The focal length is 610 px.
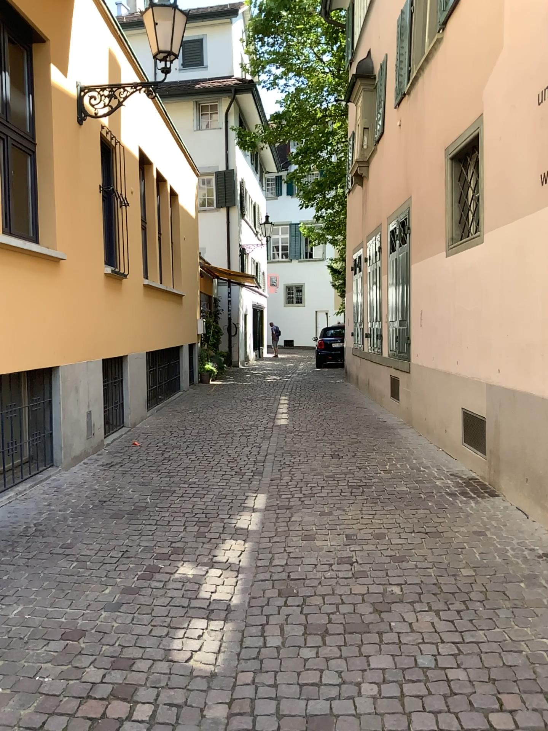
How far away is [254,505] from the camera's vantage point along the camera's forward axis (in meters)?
4.88

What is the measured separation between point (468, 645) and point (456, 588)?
1.88 ft

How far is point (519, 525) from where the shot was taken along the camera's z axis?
4.24 metres

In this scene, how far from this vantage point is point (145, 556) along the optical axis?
383cm

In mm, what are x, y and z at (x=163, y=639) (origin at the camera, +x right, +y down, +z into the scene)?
(-527, 1294, 2854)

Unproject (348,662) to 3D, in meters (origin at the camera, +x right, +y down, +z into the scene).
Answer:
(0.32, 1.30, 2.65)

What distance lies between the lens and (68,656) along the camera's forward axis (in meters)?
2.70

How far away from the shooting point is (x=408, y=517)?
4453 millimetres

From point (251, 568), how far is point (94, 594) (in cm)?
92

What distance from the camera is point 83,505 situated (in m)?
4.74

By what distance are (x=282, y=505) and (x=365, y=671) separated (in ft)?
7.58

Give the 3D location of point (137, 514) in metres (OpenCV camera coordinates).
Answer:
(-1.05, 1.14, 4.61)

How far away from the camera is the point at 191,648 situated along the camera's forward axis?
9.14 feet

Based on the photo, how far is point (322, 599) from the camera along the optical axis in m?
3.25

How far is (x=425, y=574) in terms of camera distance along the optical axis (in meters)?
3.49
